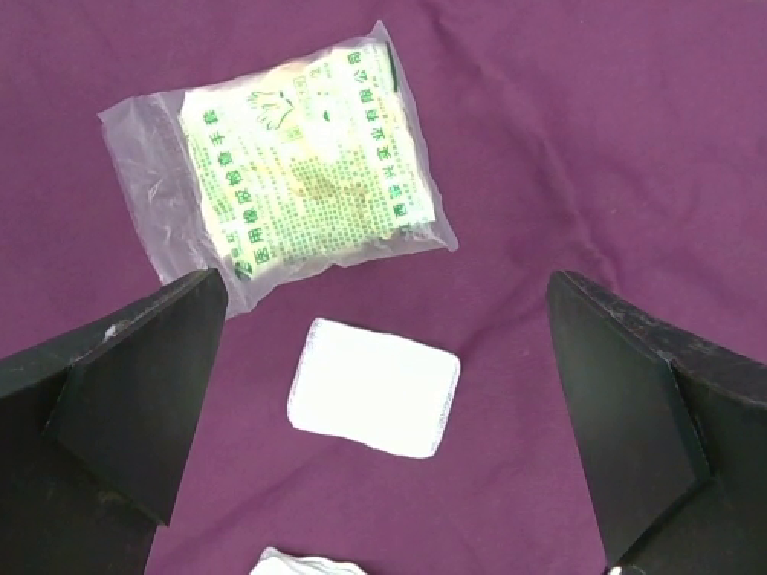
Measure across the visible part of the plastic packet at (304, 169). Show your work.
Actual size ≈ 11.8 cm
Endpoints: (135, 222), (421, 133)
Apparent size = √((421 − 135)² + (222 − 133)²) = 300 px
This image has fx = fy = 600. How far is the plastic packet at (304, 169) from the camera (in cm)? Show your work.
Depth = focal length × actual size ÷ apparent size = 600 × 11.8 ÷ 300 = 23.6 cm
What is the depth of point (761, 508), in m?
0.063
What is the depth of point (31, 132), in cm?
24.6
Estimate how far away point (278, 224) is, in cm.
23.7
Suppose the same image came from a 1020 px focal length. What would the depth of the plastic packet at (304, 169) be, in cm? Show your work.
Depth = focal length × actual size ÷ apparent size = 1020 × 11.8 ÷ 300 = 40.1 cm
